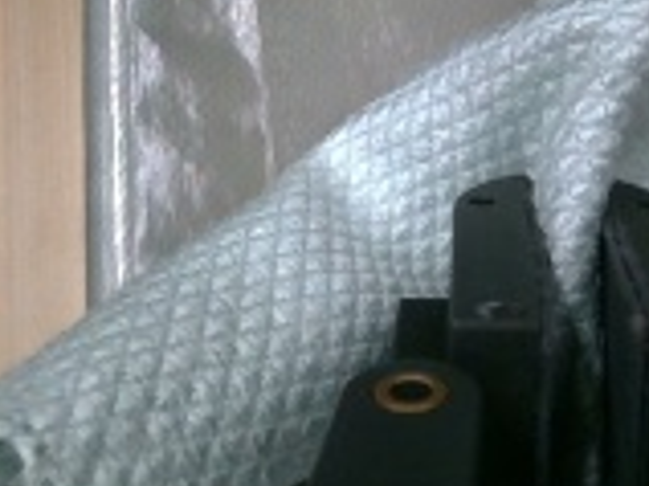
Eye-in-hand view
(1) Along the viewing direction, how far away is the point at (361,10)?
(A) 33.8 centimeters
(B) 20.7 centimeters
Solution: A
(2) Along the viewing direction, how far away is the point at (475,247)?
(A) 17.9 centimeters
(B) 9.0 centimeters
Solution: B
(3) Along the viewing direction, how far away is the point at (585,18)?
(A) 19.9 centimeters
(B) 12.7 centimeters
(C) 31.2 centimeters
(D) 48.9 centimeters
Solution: B
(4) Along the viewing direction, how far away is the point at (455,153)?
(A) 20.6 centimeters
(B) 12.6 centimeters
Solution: B
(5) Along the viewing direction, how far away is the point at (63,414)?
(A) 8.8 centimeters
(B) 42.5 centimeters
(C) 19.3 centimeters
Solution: A
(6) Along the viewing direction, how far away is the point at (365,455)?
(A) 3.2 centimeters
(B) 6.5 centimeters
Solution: B
